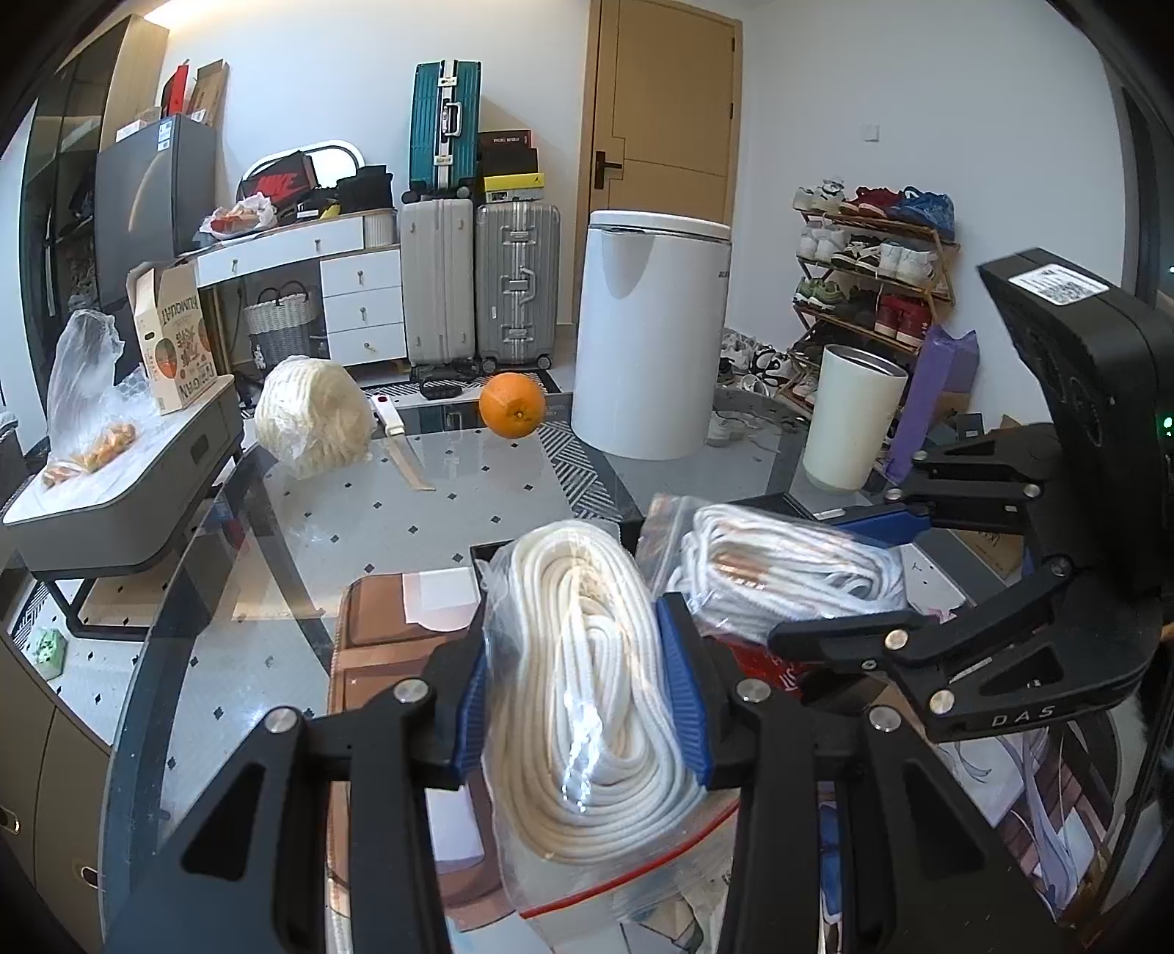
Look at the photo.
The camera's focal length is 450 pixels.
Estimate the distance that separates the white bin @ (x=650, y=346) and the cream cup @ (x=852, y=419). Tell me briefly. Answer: Somewhere around 189 mm.
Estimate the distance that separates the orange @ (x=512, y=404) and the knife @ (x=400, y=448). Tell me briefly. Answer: Somewhere around 118 mm.
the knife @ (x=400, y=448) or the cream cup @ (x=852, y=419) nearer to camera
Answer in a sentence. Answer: The cream cup is in front.
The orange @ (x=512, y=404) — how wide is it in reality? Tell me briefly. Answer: Close to 65 mm.
